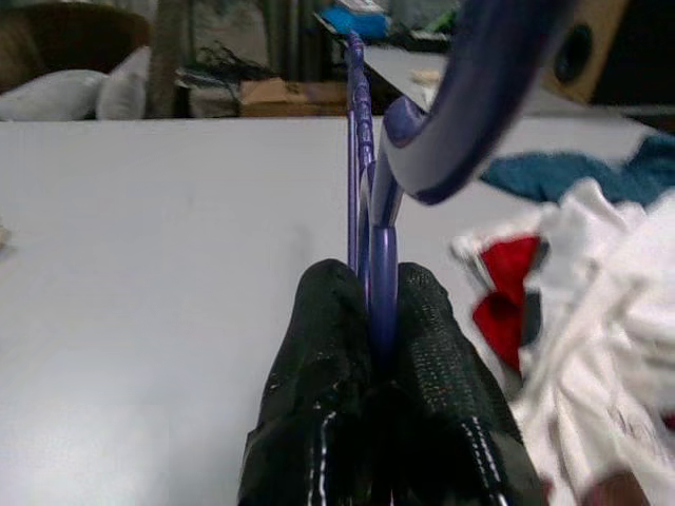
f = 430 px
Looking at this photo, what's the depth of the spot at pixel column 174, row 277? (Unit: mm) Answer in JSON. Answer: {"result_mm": 331}
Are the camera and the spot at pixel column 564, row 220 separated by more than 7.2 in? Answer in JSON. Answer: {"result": true}
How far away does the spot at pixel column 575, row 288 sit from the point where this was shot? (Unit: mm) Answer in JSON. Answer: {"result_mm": 258}
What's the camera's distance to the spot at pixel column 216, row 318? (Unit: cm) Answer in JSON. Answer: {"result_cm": 29.7}
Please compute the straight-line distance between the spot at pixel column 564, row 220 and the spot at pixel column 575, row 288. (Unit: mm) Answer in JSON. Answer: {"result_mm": 74}
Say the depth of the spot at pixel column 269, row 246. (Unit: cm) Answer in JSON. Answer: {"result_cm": 37.7}
